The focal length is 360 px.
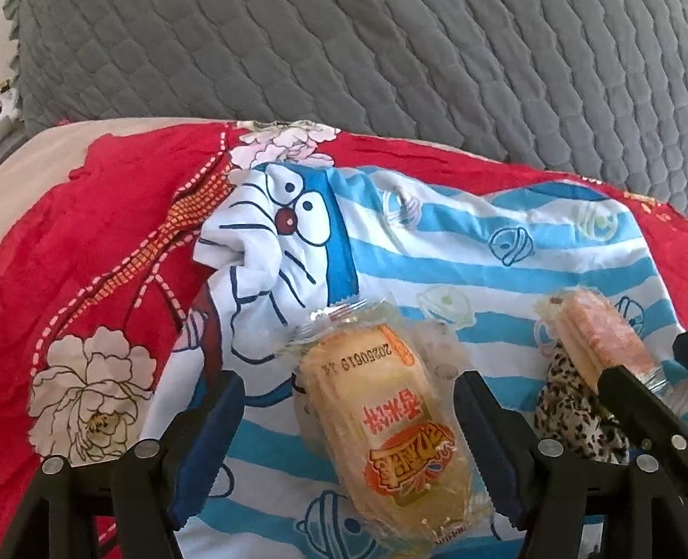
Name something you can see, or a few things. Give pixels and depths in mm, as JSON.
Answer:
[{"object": "orange cracker packet", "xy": [603, 341], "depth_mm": 137}, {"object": "yellow rice-cracker packet", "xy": [387, 440], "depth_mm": 96}, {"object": "blue-and-white striped cartoon cloth", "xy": [415, 255], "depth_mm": 224}, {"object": "leopard-print cloth", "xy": [569, 406], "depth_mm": 131}]

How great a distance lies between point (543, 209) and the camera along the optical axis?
0.213 m

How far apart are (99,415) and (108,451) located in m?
0.018

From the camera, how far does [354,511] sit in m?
0.122

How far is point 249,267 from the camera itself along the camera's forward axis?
0.155 metres

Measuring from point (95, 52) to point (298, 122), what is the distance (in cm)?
31.6

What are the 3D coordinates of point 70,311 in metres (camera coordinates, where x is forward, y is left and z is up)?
(0.159, 0.155, -0.018)

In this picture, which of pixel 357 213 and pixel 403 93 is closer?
pixel 357 213

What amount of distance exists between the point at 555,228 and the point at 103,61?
1.729ft

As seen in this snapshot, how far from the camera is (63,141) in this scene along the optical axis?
31.4cm

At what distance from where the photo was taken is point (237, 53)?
1.098 feet

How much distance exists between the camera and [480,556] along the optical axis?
0.285ft

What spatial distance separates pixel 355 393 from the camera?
0.103 m

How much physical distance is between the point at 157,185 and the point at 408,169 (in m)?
0.208

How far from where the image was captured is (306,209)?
20.3 centimetres

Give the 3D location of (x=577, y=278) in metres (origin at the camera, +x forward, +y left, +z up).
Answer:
(0.206, -0.159, 0.001)

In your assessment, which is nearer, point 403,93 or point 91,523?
point 91,523

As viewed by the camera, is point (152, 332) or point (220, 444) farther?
point (152, 332)
